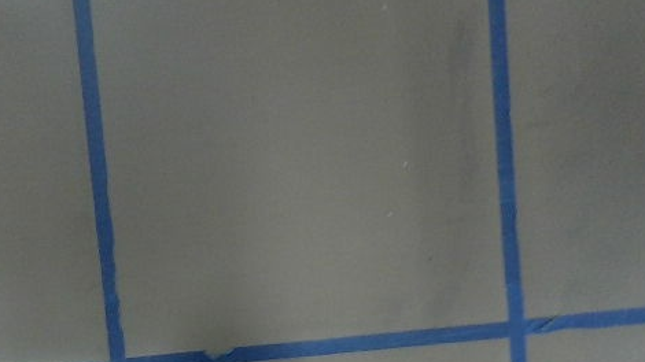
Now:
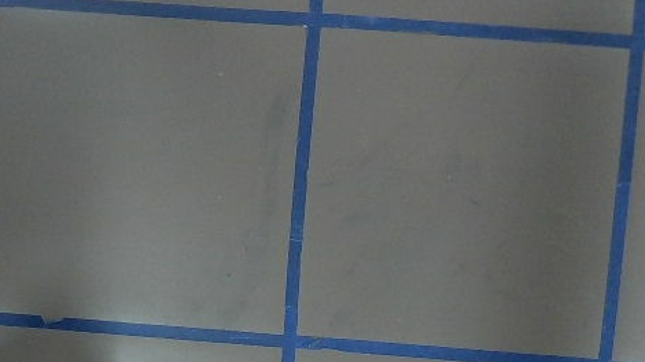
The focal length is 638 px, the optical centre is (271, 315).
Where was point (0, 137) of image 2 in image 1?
[118, 138]
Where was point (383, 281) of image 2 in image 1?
[622, 235]
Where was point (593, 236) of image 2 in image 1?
out of view
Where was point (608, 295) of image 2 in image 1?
out of view
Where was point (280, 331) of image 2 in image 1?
[504, 317]
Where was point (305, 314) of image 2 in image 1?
[532, 291]
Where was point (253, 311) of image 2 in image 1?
[466, 300]
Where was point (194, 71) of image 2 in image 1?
[349, 13]
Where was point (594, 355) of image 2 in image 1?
out of view
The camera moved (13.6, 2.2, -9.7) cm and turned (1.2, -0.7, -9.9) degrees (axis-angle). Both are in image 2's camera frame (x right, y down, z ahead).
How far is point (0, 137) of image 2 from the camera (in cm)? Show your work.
Same point in image 1: (118, 138)
Lens distortion: small
Without the rotation = (118, 138) rotated by (-1.2, 0.7, 9.9) degrees = (158, 130)
Shift in x = 158 − 0 = 158 px
Pixels from centre = 158 − 271 = -113 px
Depth = (focal length × move right − pixels from centre × move ahead) ÷ shift = (638 × 13.6 − (-113) × (-9.7)) ÷ 158 = (8676.8 − 1096.1) ÷ 158 = 7580.7 ÷ 158 = 48.0 cm
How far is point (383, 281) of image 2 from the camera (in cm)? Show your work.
Same point in image 1: (622, 235)
Lens distortion: small
Without the rotation = (622, 235) rotated by (-1.2, 0.7, 9.9) degrees = (639, 310)
Shift in x = 639 − 383 = 256 px
Pixels from centre = 639 − 271 = 368 px
Depth = (focal length × move right − pixels from centre × move ahead) ÷ shift = (638 × 13.6 − 368 × (-9.7)) ÷ 256 = (8676.8 − (-3569.6)) ÷ 256 = 12246.4 ÷ 256 = 47.8 cm
